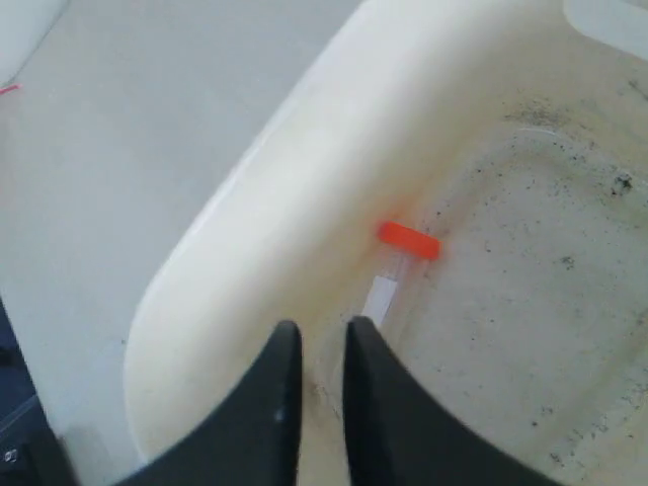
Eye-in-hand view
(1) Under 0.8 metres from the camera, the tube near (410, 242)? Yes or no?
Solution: yes
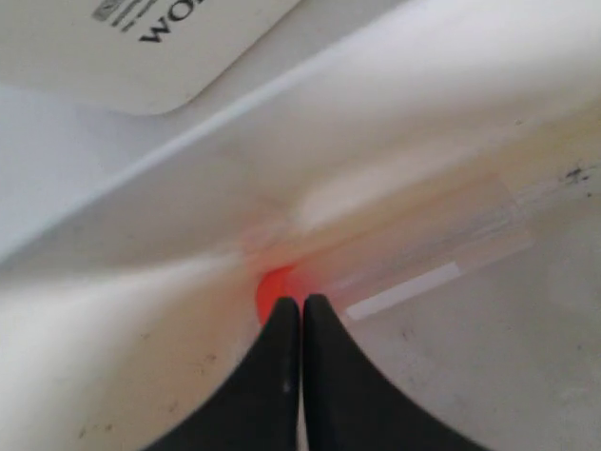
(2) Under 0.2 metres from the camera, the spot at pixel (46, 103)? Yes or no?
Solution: no
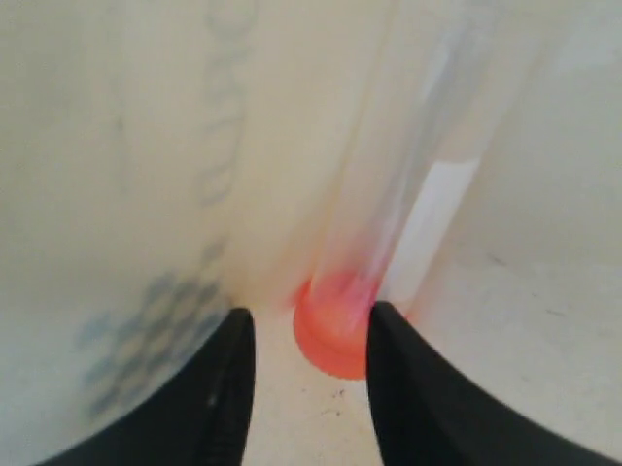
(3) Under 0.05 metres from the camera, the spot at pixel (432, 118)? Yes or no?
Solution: no
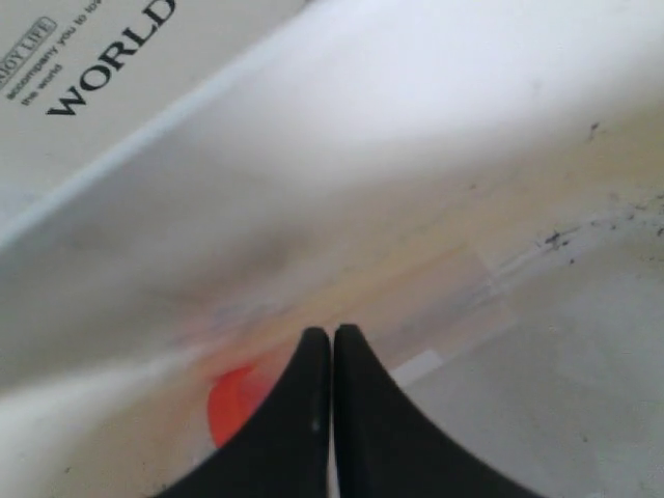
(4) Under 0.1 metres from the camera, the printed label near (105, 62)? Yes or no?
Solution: no
